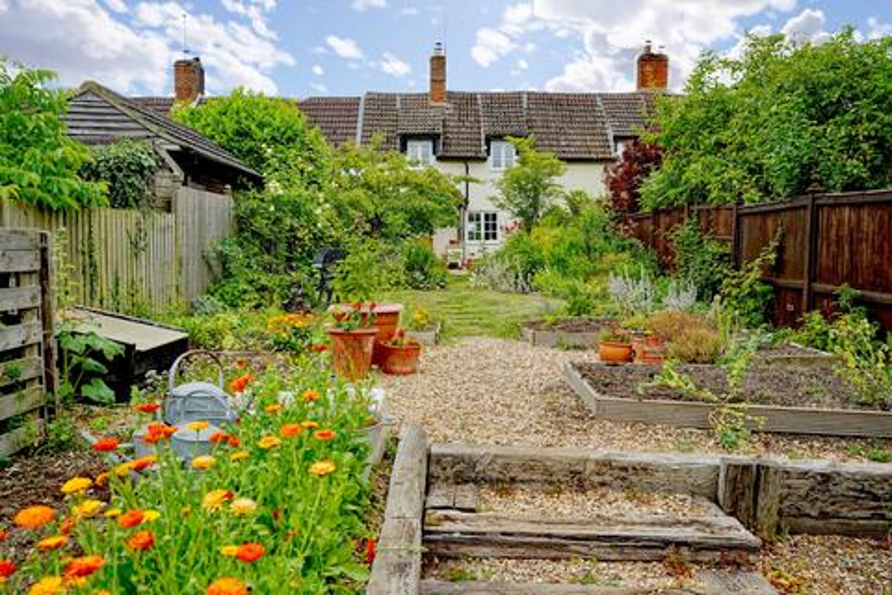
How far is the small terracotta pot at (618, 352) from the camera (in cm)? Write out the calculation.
Endpoints: (598, 352), (633, 352)
Actual size ≈ 34.1 cm
Apparent size = 633 − 598 = 35 px
Focal length ≈ 730 px
Depth = focal length × actual size ÷ apparent size = 730 × 34.1 ÷ 35 = 711.2 cm
